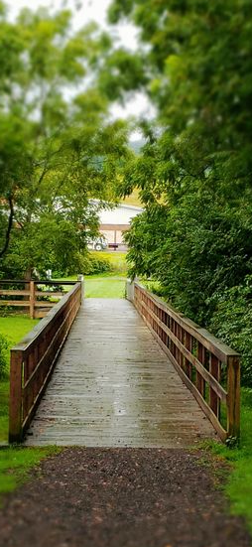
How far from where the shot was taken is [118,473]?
704cm

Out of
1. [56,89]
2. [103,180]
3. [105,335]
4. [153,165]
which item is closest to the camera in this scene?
[56,89]

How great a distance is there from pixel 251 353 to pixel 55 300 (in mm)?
16880

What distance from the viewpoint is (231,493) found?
6.43 m

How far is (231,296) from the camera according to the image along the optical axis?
11.9 meters

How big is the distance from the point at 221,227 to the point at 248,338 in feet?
11.1

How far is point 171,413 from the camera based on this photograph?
9416mm

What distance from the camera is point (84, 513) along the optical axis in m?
5.93

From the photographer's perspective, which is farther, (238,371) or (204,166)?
(204,166)

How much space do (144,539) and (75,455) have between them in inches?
86.5

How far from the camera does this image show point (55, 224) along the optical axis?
22.6m

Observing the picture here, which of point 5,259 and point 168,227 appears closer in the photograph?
point 168,227

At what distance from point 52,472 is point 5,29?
3.55 m

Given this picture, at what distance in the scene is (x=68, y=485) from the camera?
6575 millimetres

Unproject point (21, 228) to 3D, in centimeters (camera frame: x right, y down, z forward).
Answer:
(-270, -114, 2154)

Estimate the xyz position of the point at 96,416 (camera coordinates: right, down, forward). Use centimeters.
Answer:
(-33, 159, 914)

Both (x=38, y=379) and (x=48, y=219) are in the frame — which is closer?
(x=38, y=379)

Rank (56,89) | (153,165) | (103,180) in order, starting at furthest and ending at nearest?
(103,180) > (153,165) > (56,89)

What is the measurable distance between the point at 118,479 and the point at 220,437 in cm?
167

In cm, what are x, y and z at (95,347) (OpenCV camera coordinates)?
(-56, 139, 1535)

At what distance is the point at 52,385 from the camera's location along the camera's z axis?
35.9 ft

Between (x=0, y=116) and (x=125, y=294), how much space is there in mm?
31053

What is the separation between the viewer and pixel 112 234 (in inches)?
2898
